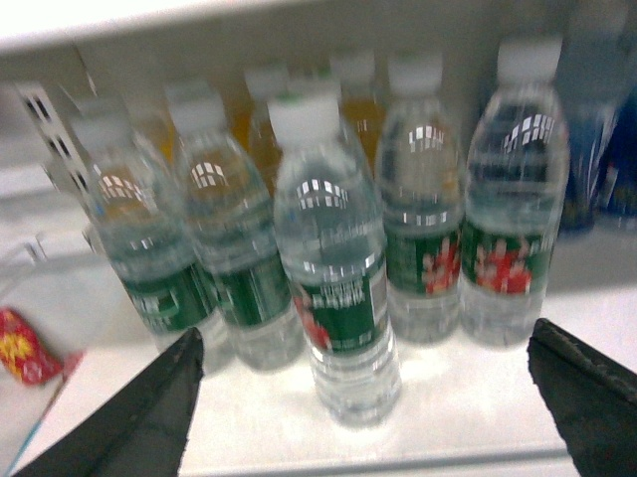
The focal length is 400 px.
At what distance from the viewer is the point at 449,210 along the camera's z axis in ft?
0.888

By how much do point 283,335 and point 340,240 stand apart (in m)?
0.142

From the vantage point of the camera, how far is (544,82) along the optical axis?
0.231m

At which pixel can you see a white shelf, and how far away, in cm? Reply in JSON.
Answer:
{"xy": [469, 407], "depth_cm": 29.6}

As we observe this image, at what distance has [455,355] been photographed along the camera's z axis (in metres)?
0.337

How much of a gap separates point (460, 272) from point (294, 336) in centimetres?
14.2

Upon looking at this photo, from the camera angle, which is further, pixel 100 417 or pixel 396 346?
pixel 396 346

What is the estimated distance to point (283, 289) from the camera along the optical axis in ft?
0.973

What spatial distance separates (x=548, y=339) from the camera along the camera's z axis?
0.091 meters

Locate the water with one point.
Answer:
(336, 299)

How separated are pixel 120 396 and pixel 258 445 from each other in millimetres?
249

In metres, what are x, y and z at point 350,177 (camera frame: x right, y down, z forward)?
(0.013, -0.035, 0.200)

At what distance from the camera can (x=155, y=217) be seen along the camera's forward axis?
27.3 centimetres

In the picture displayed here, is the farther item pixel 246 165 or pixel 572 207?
pixel 572 207

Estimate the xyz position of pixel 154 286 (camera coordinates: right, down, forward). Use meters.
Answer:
(-0.122, 0.029, 0.284)

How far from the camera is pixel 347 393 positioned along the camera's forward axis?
0.263 meters

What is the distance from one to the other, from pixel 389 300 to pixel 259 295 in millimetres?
106

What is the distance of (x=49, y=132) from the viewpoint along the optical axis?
360 mm
